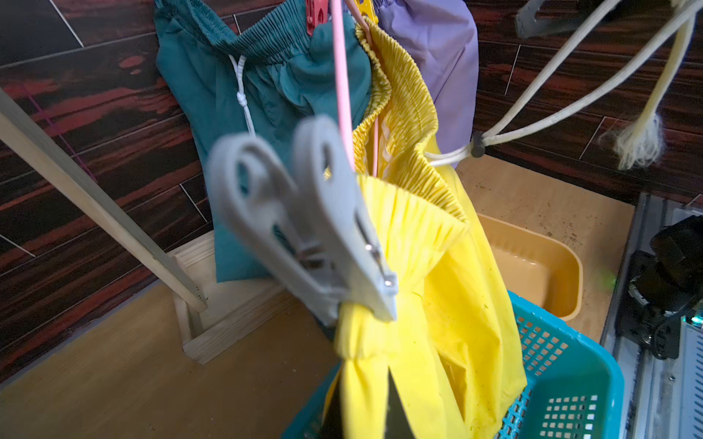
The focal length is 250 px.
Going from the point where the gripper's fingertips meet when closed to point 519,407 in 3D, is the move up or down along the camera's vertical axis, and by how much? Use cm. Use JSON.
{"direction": "down", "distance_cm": 19.0}

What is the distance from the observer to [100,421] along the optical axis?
36.8 cm

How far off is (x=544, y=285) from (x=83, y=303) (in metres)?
0.871

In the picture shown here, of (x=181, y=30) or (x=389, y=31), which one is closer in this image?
(x=389, y=31)

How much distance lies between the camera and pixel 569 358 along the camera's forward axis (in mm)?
312

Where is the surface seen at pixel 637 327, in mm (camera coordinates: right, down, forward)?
(445, 159, 394)

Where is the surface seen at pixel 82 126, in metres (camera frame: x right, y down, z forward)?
(-0.415, -0.135, 0.368)

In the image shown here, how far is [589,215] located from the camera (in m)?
0.566

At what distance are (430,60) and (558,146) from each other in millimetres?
562

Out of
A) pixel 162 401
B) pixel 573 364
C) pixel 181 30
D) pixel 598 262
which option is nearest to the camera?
pixel 573 364

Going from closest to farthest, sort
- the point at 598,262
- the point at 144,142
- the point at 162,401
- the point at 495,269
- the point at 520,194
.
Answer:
the point at 495,269 < the point at 162,401 < the point at 144,142 < the point at 598,262 < the point at 520,194

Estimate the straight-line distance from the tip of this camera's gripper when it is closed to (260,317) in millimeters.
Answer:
402

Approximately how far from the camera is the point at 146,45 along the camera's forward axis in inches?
14.90

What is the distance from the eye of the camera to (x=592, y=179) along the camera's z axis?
0.636 m

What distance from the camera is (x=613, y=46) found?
49.6cm

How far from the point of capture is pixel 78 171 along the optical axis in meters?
0.289

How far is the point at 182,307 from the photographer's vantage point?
1.408 feet

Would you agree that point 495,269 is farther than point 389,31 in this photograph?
No

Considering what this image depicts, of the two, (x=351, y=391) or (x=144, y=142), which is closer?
(x=351, y=391)

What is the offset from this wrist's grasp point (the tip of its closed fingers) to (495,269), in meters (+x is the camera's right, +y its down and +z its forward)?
(0.113, -0.013, 0.110)

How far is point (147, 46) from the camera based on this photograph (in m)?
0.380

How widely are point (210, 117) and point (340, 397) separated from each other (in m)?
0.460

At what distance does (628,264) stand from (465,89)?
48.4cm

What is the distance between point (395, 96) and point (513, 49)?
61.0 centimetres

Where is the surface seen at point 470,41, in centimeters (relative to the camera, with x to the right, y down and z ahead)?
(12.3, -19.0, 27.6)

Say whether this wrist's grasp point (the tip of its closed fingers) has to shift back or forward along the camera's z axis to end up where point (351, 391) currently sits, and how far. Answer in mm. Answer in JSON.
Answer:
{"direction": "back", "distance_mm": 32}

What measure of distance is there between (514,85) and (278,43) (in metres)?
0.645
